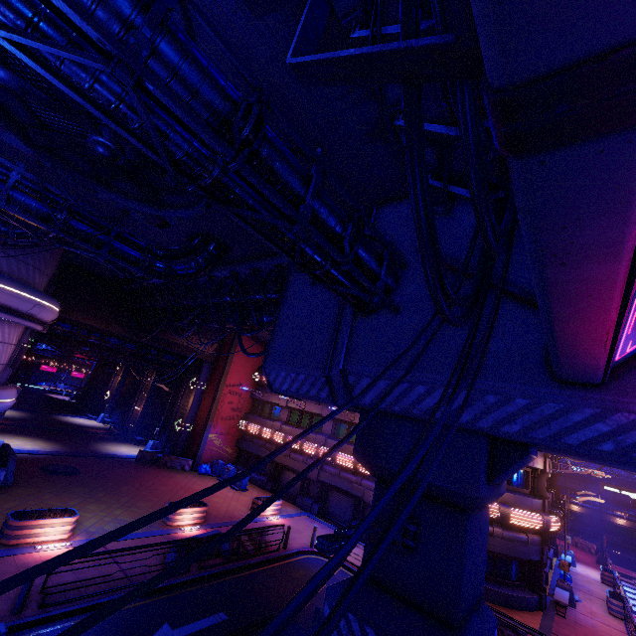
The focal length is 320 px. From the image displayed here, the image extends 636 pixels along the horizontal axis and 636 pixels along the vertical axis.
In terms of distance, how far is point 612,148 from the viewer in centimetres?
134

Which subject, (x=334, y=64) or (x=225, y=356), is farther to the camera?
(x=225, y=356)

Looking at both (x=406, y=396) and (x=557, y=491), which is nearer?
(x=406, y=396)

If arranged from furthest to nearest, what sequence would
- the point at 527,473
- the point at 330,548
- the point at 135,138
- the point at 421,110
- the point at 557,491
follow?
the point at 557,491
the point at 527,473
the point at 330,548
the point at 135,138
the point at 421,110

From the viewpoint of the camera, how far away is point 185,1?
10.6ft

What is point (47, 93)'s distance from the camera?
6816 millimetres

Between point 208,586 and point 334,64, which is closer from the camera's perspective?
point 334,64

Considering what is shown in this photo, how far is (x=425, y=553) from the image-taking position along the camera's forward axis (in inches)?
245

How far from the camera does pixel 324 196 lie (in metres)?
5.21

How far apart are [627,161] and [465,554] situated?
695cm

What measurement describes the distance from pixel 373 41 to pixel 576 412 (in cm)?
599

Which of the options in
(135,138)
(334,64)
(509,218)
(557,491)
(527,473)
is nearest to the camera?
(334,64)

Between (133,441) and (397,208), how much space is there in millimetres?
35460

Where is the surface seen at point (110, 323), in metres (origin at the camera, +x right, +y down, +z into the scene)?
(-15.53, 0.41, 23.83)

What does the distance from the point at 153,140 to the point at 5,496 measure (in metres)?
20.0

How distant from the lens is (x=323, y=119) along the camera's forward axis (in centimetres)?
656

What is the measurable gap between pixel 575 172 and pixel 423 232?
1.49m

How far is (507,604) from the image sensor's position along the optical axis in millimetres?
16281

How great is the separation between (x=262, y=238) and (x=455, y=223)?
439 centimetres

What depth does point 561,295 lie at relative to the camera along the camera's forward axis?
253 cm

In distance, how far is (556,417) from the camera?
5027 millimetres

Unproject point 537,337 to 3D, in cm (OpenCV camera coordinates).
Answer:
(366, 32, 532)

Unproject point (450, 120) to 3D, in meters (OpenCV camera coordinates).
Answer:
(1.99, -2.96, 4.78)
